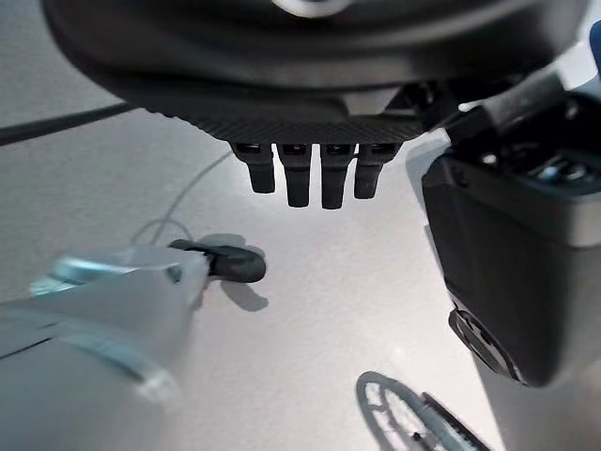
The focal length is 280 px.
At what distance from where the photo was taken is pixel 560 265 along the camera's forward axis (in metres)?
0.05

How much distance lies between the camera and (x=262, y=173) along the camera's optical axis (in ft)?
0.49

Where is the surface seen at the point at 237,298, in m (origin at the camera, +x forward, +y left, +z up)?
(0.600, 0.164, -0.131)

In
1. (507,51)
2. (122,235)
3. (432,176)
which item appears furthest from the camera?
(122,235)

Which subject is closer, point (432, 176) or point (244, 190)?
point (432, 176)

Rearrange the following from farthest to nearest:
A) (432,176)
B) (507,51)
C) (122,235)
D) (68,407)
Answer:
(122,235) → (68,407) → (432,176) → (507,51)

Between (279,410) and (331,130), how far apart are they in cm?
70.0

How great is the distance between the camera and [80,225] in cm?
53.7

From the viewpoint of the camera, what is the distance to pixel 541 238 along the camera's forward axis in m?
0.05

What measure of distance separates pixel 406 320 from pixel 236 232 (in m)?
0.46

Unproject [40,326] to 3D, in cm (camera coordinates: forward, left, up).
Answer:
(15.7, 15.2, -5.0)

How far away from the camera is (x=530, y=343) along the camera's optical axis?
0.07 metres

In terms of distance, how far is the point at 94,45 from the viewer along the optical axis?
0.152ft

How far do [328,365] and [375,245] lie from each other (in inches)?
11.67

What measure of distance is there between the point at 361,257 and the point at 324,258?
9.0 cm

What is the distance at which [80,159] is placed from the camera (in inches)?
21.10

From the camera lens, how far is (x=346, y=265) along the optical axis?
66.0 cm

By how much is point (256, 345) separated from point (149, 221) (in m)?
0.34

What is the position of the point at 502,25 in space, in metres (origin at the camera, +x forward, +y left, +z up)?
(0.042, -0.028, 0.031)

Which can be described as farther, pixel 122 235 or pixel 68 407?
pixel 122 235

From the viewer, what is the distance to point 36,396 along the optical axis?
4.76 inches

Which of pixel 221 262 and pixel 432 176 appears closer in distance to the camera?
pixel 432 176

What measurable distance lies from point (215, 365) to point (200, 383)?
0.04 meters
